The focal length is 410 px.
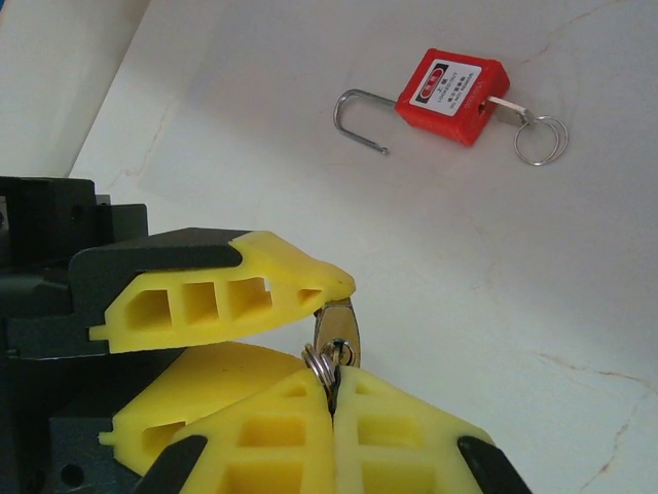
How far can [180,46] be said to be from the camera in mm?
456

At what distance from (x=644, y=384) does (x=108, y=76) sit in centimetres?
69.9

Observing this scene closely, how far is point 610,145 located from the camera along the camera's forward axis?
0.569ft

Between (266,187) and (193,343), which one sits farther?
(266,187)

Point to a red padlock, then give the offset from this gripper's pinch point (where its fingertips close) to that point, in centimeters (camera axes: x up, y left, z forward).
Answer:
[448,95], offset (11.1, -6.1, 11.0)

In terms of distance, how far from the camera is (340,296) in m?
0.111

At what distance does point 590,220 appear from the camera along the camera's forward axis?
171 mm

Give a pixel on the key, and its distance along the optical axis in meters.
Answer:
(336, 351), 0.108 meters

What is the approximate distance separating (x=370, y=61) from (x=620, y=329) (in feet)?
0.700

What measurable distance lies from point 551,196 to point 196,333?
6.46 inches

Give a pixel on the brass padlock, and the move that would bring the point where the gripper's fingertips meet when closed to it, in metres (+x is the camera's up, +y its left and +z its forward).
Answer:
[338,325], offset (0.012, -0.002, 0.016)

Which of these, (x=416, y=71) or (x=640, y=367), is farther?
(x=416, y=71)

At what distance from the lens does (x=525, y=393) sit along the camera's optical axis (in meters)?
0.170

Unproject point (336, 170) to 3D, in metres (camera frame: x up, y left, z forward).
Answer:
(0.050, -0.006, 0.266)

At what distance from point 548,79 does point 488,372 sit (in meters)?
0.144

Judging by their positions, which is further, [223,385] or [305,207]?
[305,207]

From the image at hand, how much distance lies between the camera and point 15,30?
514 mm

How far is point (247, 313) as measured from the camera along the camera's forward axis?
4.21 inches

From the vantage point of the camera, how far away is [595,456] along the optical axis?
0.152 metres

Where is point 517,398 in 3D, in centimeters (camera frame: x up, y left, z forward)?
(-6.5, -8.2, 17.2)
